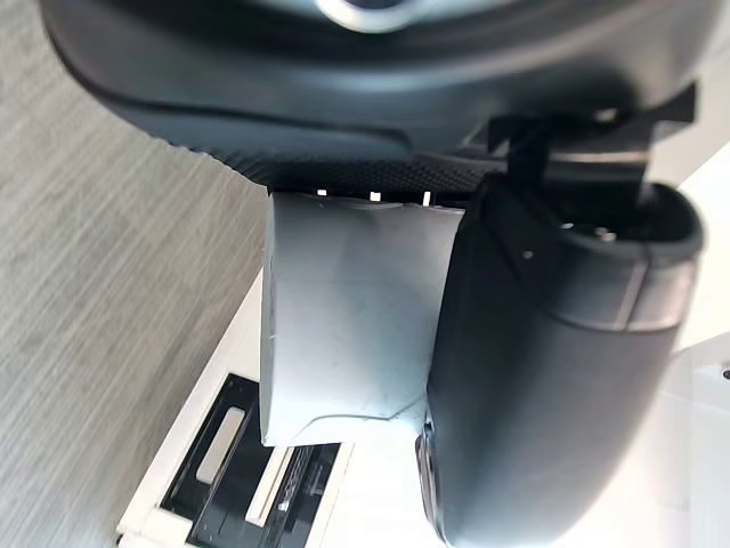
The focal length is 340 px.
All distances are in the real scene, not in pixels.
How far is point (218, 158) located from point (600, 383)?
72 mm

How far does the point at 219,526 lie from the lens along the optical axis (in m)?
1.05

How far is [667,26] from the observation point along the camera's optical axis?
3.7 centimetres

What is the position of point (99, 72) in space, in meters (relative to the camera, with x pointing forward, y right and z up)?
(0.041, -0.035, 0.027)

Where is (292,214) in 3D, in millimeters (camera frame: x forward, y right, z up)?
(82, -21, 19)

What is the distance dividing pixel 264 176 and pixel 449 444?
6.8cm

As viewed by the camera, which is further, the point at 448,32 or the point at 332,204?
the point at 332,204

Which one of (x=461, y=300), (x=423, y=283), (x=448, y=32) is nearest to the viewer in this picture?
(x=448, y=32)

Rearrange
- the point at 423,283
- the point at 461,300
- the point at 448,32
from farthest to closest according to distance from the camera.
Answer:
1. the point at 423,283
2. the point at 461,300
3. the point at 448,32

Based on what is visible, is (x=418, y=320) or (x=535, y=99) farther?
(x=418, y=320)

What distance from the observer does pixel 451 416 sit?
65 mm

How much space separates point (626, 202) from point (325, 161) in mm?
49

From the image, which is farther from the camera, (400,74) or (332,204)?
(332,204)

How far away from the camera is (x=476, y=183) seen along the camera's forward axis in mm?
71

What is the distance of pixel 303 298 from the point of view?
77 mm

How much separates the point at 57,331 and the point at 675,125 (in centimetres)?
116.7

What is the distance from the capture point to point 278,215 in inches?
3.19

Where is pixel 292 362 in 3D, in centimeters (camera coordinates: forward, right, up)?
(7.7, -2.0, -1.6)

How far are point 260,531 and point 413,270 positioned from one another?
4.201 feet

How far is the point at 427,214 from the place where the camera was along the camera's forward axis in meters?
0.09

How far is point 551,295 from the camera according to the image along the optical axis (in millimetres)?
44

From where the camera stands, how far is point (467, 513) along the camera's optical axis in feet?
0.20

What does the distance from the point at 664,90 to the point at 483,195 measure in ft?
0.08
